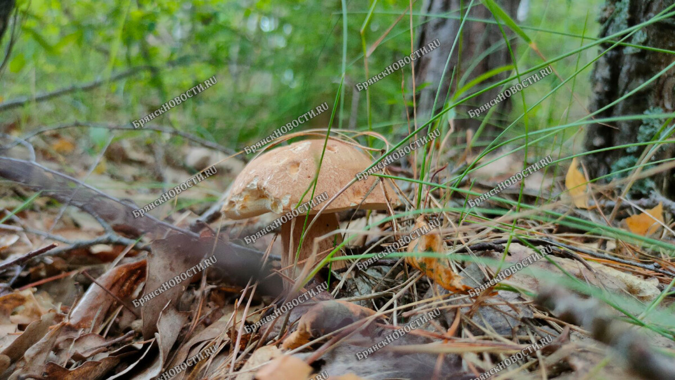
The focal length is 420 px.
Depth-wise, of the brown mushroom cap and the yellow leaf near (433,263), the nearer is the yellow leaf.
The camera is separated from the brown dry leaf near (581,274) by 8 inches.
